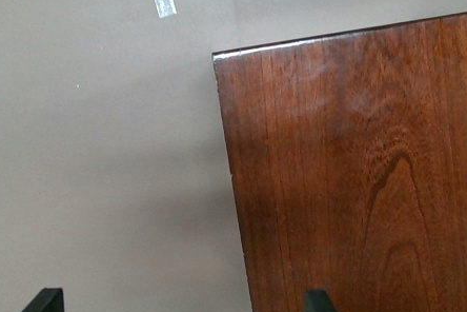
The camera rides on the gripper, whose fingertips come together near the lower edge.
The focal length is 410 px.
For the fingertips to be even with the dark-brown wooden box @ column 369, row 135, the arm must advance twenty-one centimetres.
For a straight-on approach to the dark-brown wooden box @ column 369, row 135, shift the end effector fifteen centimetres right and five centimetres up.
